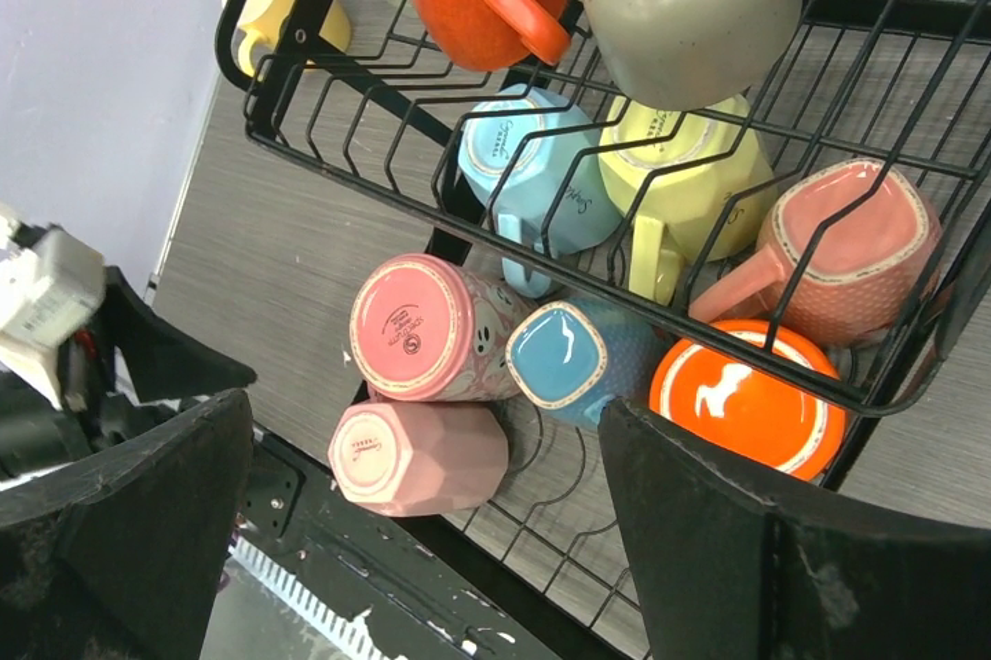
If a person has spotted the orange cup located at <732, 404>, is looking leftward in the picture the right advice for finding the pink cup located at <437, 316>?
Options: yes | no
yes
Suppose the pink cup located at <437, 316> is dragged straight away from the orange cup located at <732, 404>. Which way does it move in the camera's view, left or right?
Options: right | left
left
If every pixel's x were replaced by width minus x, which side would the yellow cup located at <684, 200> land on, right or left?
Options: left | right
left
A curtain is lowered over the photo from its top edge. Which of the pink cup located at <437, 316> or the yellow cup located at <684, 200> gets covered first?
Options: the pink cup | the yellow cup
the yellow cup
